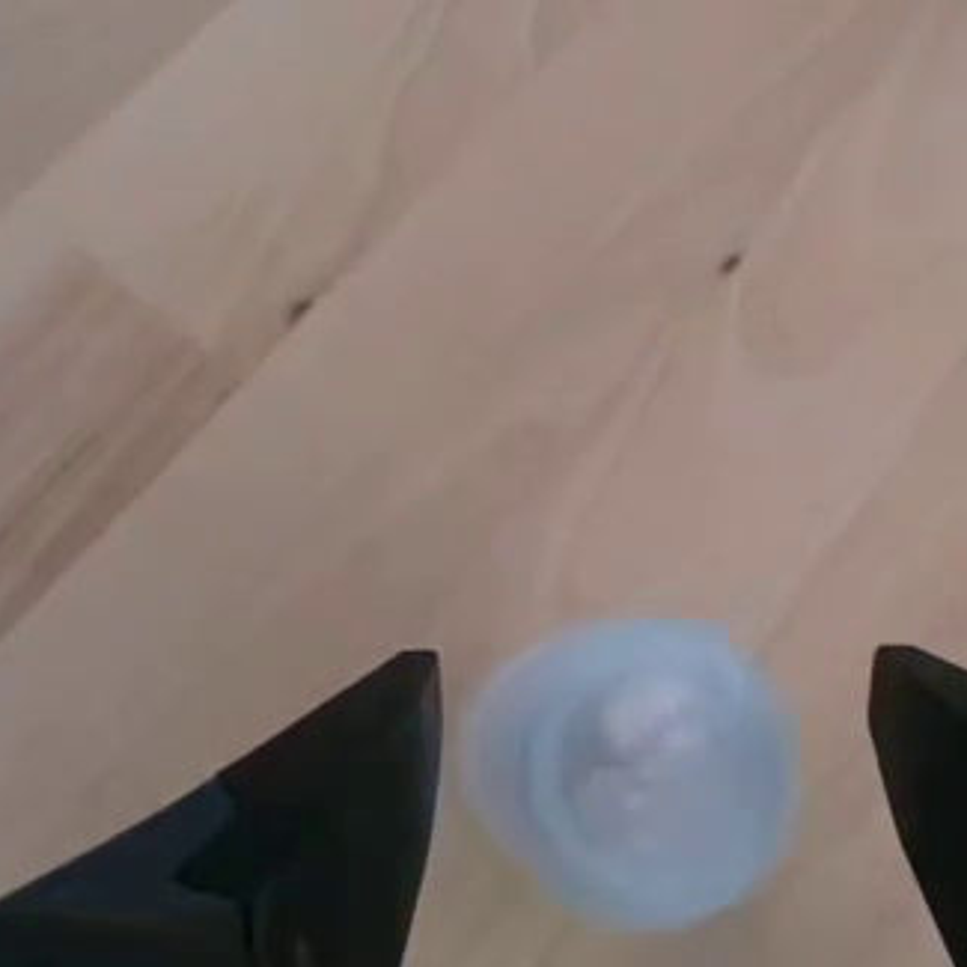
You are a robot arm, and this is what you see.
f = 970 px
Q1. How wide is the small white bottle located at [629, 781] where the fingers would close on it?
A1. 5.4 centimetres, roughly.

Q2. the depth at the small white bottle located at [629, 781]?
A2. Its depth is about 15.5 centimetres.

